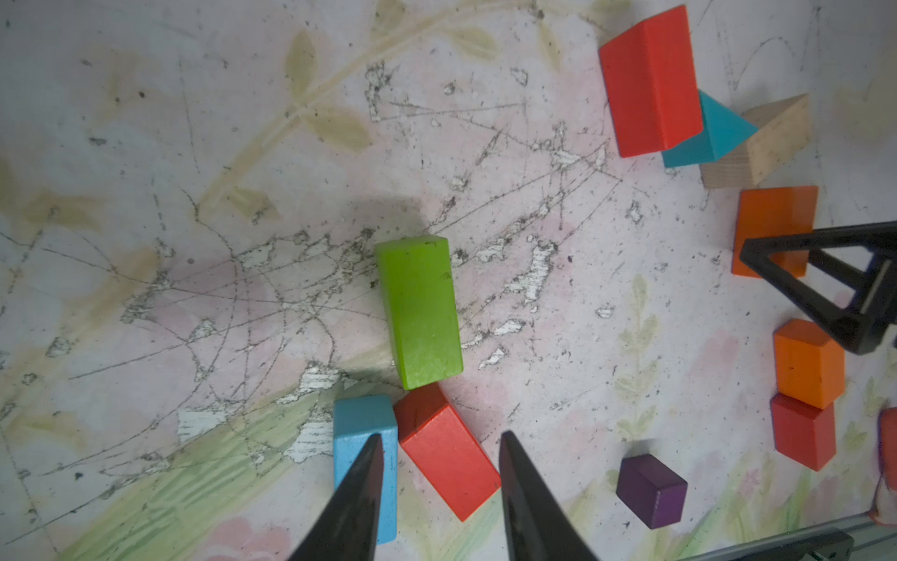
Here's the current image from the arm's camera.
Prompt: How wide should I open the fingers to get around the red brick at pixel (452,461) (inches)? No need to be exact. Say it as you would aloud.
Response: One inch

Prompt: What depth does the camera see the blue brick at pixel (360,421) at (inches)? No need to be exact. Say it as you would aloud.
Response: Six inches

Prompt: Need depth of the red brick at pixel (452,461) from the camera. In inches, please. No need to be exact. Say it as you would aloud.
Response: Six inches

